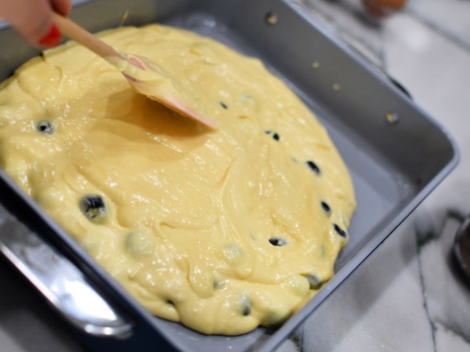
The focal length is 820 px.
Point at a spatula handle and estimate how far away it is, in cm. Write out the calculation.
Pixel: (85, 37)
Opposite edges: (54, 18), (124, 59)
Size in the image = sqrt((124 - 54)**2 + (59 - 18)**2) = 81 px
True size ~ 4.2 cm
Distance = focal length * true size / size in the image = 820 * 4.2 / 81 = 42.5 cm
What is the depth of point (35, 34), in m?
0.37
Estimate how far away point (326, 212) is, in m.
0.52
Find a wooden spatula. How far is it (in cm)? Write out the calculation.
Pixel: (137, 71)
Opposite edges: (54, 17), (214, 126)
Size in the image = sqrt((214 - 54)**2 + (126 - 17)**2) = 194 px
True size ~ 11.1 cm
Distance = focal length * true size / size in the image = 820 * 11.1 / 194 = 46.9 cm
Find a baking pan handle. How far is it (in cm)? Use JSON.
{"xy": [25, 249], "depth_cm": 39.8}
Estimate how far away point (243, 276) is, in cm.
45.7
